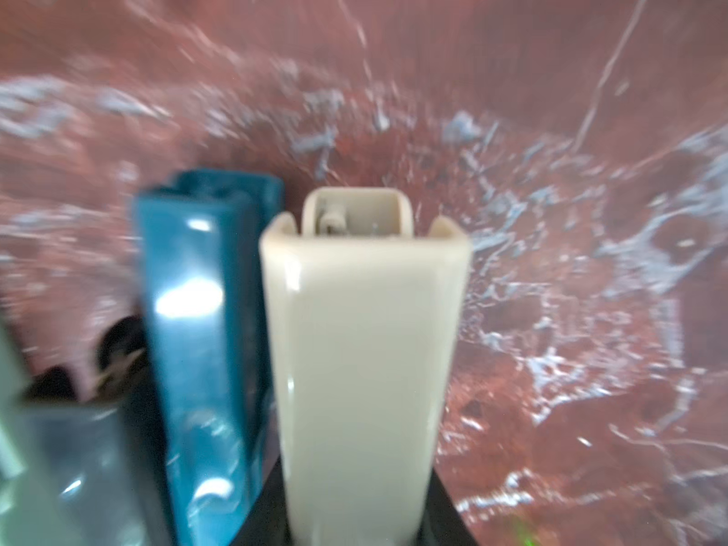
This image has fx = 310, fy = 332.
**When you look at this picture and think about how far things are from the camera, which would you say is nearer, the spot at (45,57) or the spot at (610,295)?**
The spot at (45,57).

**When you look at this picture and think about how far things are from the camera, which would you say is nearer, the spot at (485,310) or the spot at (466,29)?**
The spot at (466,29).

**When you look at this picture and think about how far things are from the camera, which would you say is nearer, the spot at (475,417) or the spot at (148,157)?**
The spot at (148,157).

